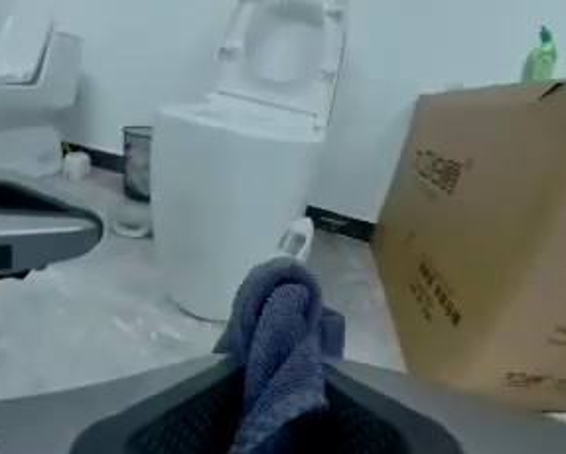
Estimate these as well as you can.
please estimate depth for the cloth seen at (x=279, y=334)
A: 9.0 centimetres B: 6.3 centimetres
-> A
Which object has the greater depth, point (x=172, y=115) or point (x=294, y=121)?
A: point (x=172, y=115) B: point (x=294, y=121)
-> B
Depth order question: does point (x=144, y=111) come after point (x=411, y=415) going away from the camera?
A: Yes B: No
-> A
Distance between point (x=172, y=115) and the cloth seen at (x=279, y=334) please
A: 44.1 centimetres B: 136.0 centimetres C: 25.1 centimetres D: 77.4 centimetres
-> A
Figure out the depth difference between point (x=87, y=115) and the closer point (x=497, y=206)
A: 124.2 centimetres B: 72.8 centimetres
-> B
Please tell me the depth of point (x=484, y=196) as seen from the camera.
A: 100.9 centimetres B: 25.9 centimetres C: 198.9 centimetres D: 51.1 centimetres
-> D
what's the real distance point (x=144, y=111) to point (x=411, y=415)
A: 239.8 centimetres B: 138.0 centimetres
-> B
